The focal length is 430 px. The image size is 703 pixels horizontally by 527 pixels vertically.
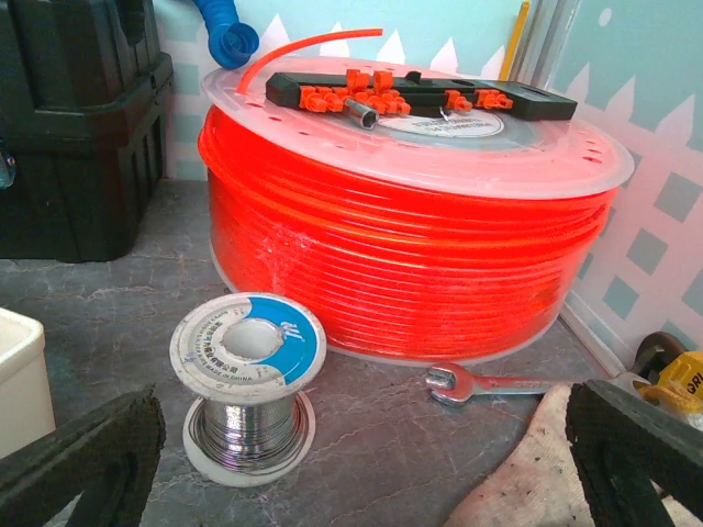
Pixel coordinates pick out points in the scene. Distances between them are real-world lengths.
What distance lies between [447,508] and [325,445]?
0.064 m

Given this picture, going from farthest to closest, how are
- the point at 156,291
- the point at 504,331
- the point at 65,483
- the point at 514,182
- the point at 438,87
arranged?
1. the point at 438,87
2. the point at 156,291
3. the point at 504,331
4. the point at 514,182
5. the point at 65,483

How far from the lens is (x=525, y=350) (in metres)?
0.301

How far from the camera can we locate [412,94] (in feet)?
1.017

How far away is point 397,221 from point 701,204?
0.837 feet

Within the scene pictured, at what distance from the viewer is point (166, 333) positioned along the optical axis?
269 millimetres

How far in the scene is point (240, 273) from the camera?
0.293 meters

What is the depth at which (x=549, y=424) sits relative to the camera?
0.776 ft

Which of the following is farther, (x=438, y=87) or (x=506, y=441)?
(x=438, y=87)

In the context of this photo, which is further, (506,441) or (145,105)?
(145,105)

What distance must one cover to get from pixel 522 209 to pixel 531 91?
202mm

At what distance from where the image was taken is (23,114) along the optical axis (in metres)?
0.236

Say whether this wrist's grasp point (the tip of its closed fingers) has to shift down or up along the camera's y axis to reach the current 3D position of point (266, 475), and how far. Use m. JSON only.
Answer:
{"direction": "down", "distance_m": 0.062}

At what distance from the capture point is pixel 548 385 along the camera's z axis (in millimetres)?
267

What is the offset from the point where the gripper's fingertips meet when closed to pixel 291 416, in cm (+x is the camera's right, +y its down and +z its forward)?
(-2.5, 3.8, 11.3)

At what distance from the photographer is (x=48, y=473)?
6.6 cm

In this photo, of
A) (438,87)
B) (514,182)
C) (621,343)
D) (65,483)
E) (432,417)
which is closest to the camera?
(65,483)

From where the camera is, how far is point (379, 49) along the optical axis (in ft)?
1.473

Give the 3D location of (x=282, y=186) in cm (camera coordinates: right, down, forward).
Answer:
(-3.2, -4.4, 23.2)

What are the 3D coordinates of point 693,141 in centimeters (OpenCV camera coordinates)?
(26.2, -9.6, 31.9)

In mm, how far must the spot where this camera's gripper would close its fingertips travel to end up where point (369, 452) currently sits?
138

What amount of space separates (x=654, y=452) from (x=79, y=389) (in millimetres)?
249

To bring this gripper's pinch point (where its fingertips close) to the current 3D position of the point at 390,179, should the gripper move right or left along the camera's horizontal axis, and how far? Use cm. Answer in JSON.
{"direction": "right", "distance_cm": 2.2}

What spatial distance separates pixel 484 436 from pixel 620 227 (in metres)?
0.262

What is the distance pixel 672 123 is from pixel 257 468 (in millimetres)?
386

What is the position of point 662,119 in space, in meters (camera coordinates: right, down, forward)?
(0.257, -0.121, 0.343)

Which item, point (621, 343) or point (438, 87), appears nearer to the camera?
point (438, 87)
